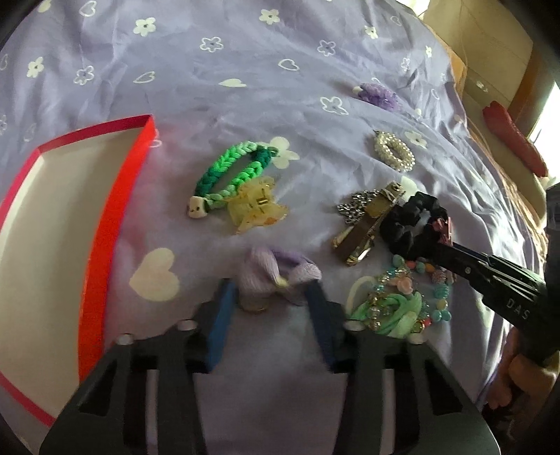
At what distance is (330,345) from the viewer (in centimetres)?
7.0

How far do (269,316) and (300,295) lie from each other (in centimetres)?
2.2

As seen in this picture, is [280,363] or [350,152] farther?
[350,152]

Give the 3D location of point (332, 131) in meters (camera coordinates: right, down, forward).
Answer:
(0.069, -0.111, 0.216)

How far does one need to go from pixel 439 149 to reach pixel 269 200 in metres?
0.326

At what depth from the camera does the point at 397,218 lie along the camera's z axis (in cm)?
15.0

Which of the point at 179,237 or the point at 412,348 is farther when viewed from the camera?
the point at 179,237

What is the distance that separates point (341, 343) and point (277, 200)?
0.386 ft

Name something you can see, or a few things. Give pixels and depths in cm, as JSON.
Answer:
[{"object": "lilac bow", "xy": [277, 277], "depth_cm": 11.7}]

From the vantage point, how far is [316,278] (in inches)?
4.71

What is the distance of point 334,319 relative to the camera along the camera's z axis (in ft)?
0.266

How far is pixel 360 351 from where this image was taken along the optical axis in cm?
6.1

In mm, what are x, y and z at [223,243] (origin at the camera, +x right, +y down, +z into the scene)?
(-31, 9, 142)

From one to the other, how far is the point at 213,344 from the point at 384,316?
10.0 centimetres

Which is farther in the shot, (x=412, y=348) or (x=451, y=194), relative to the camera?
(x=451, y=194)

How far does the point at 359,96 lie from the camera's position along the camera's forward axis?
0.308 metres

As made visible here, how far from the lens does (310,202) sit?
0.552 ft

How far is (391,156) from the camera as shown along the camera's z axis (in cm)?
20.5
